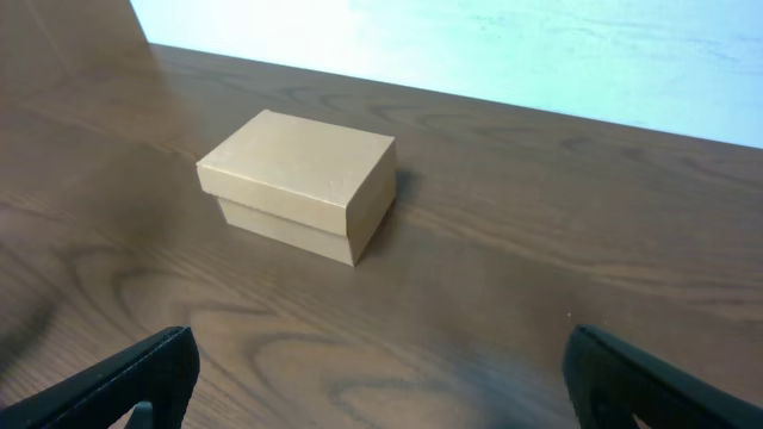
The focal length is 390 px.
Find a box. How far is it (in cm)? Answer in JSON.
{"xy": [298, 174], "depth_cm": 42.6}
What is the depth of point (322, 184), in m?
0.412
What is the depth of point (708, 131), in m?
0.602
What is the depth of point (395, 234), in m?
0.495
